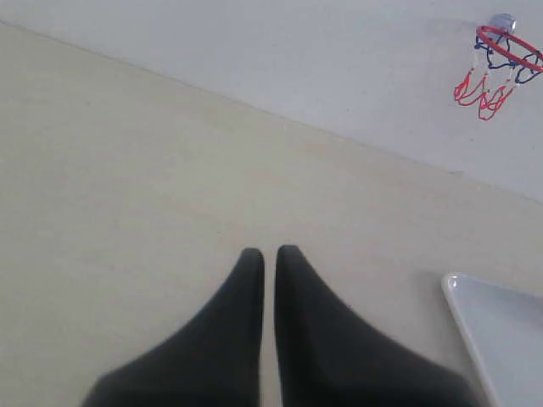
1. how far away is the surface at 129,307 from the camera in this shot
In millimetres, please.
Estimated at 319 millimetres.
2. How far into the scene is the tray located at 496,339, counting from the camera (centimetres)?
Somewhere near 40.9 centimetres.
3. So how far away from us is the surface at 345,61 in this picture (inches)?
Somewhere near 25.0 inches.
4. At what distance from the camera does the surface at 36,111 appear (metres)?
It's 0.479 metres away.
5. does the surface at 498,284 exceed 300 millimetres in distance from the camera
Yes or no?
Yes
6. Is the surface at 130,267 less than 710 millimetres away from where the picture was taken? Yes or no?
Yes
